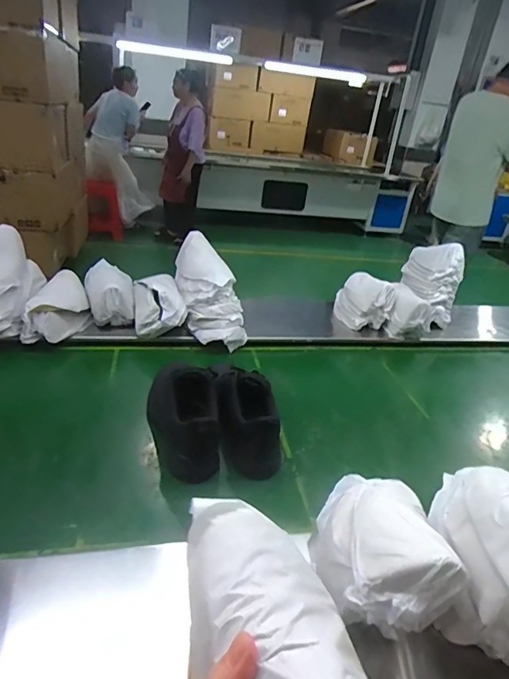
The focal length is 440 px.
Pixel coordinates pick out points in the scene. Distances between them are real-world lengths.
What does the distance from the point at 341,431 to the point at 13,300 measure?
2.328 feet

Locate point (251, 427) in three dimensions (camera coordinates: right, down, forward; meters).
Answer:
(-0.006, 0.144, 0.728)

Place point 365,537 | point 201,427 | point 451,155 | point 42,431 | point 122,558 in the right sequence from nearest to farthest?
point 365,537
point 122,558
point 201,427
point 42,431
point 451,155

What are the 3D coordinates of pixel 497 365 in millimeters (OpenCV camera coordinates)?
(675, 71, 1243)

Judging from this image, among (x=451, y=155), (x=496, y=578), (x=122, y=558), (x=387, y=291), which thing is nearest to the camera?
(x=496, y=578)

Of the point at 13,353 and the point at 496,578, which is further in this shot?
the point at 13,353

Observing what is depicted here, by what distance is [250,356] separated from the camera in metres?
1.114

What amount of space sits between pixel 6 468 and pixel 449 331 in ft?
3.996

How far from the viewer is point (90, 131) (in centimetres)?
249.9

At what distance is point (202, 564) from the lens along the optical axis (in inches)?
11.98

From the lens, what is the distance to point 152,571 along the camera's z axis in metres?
0.554

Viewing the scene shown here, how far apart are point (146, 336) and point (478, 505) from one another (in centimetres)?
75.7

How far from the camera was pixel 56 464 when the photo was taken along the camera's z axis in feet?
2.330

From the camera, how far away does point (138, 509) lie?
2.284 feet

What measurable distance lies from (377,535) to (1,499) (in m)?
0.537

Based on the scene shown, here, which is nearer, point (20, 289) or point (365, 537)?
point (365, 537)

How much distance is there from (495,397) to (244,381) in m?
0.678

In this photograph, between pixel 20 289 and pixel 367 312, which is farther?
pixel 367 312

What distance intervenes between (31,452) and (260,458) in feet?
1.232

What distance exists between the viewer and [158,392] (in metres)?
0.797

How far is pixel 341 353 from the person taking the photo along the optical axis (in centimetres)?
122.2

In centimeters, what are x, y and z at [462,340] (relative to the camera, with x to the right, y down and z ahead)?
(63.0, 0.3, 134.8)

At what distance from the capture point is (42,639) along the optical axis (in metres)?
0.502
